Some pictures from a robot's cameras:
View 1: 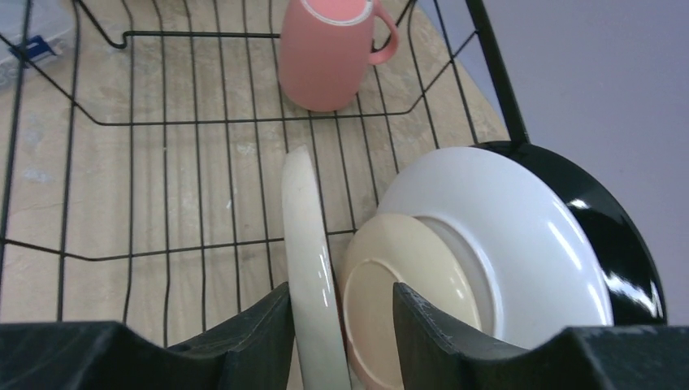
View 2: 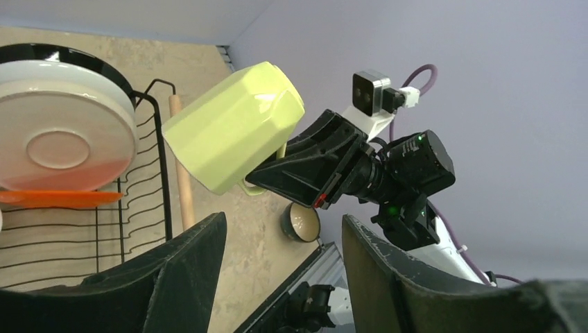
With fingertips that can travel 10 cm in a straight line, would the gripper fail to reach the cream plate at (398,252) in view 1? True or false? false
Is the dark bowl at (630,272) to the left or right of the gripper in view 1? right
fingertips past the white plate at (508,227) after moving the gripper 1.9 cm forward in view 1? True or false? false
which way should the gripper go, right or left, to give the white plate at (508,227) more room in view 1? left
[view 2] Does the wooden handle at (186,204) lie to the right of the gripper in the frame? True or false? false
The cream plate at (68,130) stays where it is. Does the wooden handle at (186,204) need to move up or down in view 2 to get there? up
